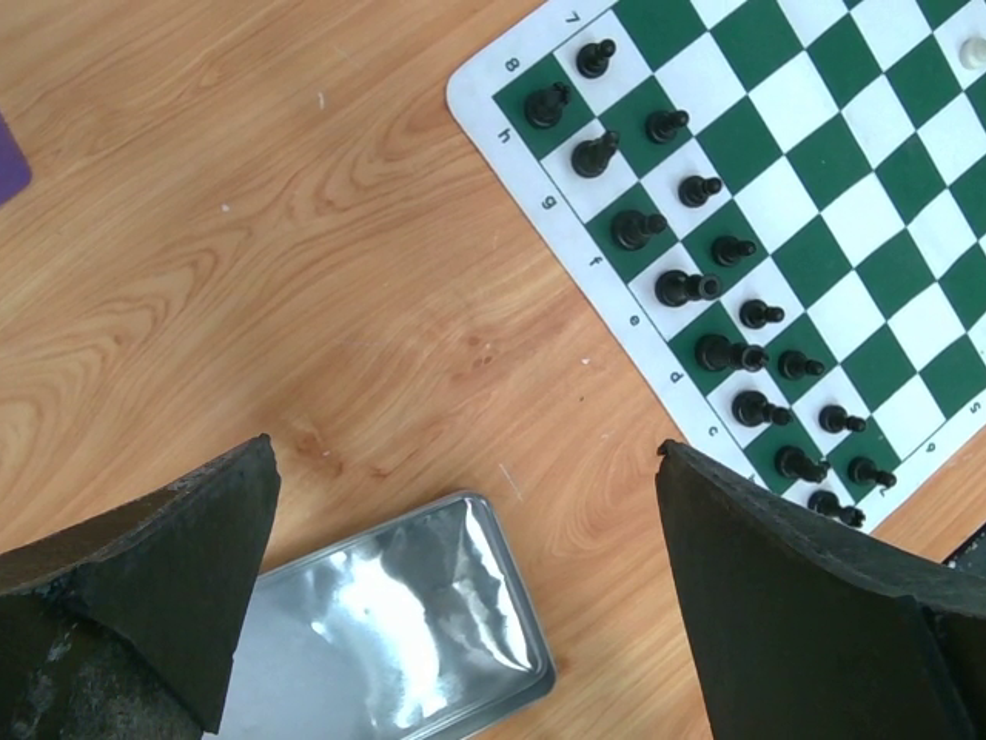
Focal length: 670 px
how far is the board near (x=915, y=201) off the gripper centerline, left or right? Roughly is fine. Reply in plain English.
About 245 millimetres right.
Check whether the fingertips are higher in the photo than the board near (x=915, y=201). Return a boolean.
False.
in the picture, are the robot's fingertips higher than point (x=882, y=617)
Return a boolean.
True.
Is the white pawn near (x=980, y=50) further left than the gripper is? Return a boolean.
False
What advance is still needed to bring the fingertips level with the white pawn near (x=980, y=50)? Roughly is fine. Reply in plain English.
286 millimetres along the approach axis.
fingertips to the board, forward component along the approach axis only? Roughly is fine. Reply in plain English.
Roughly 224 millimetres.
